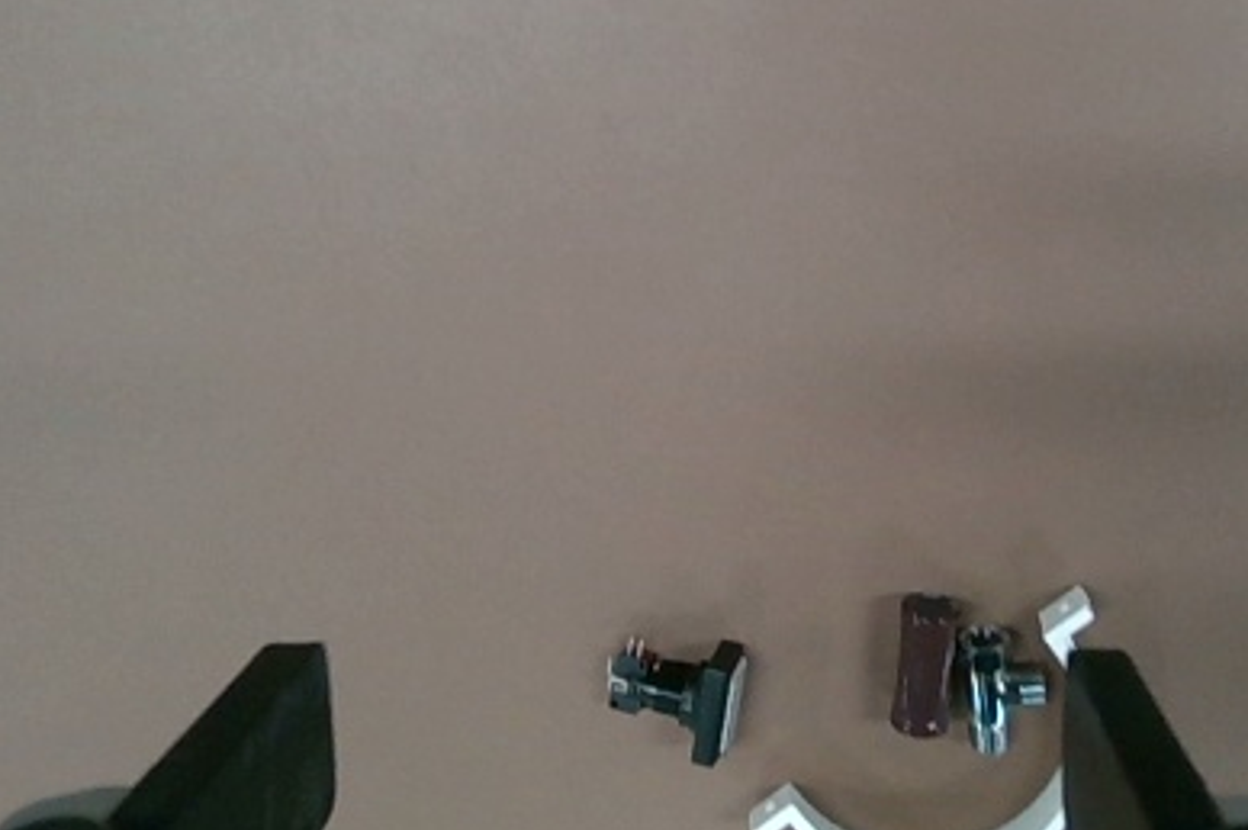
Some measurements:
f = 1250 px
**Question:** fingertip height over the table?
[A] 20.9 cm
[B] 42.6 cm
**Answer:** B

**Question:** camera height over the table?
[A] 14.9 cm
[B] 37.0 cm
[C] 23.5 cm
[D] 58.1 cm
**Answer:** D

